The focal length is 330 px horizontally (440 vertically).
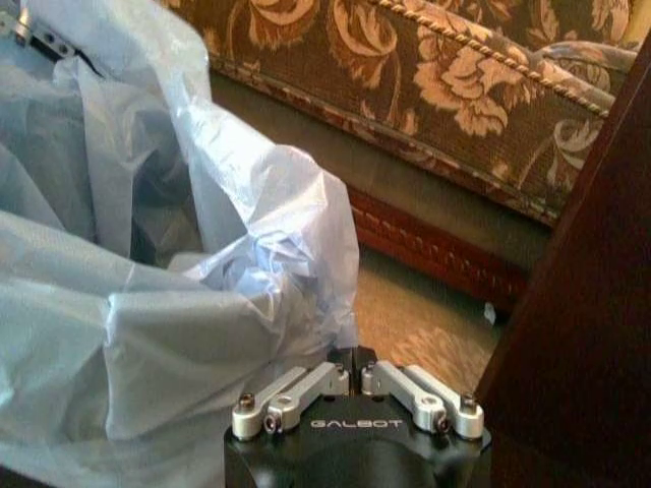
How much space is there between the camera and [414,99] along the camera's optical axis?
608 mm

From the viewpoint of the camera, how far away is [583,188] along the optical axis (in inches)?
14.54

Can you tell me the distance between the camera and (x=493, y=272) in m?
0.771

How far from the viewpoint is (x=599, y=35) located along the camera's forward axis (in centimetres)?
114.0

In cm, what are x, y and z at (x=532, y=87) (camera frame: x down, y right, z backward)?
(-22.3, 37.2, -60.0)

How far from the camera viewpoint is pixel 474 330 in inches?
32.35

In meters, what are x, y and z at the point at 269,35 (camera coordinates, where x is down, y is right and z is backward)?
(-0.301, -0.110, -0.615)

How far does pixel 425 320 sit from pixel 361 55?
1.505 ft

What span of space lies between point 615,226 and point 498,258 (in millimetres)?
410

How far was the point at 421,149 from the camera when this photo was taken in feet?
2.059

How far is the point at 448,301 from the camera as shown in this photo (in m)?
0.886

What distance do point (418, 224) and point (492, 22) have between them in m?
0.743

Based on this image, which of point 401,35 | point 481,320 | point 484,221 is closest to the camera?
point 401,35

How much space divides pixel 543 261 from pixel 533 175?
274mm

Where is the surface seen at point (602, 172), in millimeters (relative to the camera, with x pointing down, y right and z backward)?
(-64, 298, -356)

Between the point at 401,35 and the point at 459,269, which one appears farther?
the point at 459,269

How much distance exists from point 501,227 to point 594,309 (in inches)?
14.72

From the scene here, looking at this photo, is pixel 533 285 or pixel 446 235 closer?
pixel 533 285

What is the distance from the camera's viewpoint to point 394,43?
0.600m

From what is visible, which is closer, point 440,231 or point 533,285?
point 533,285

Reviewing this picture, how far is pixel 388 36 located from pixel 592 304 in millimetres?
449

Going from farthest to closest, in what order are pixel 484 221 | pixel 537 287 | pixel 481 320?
pixel 481 320
pixel 484 221
pixel 537 287

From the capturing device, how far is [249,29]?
2.021 feet
